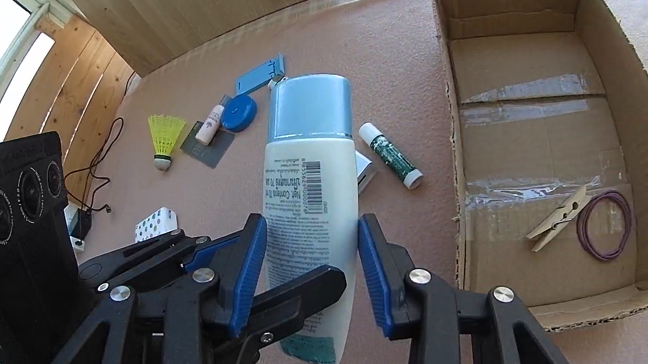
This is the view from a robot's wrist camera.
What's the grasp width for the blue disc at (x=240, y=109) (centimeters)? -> Approximately 5.0cm.
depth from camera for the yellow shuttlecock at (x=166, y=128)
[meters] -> Its depth is about 0.382m.
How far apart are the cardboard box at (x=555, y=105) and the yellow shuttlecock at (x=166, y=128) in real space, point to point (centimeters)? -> Looks like 46.8cm.
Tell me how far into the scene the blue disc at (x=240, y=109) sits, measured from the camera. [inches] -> About 13.6in from the camera.
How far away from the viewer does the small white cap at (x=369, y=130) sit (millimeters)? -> Maybe 244mm.
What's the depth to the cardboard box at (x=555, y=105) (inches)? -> It's about 6.8in away.
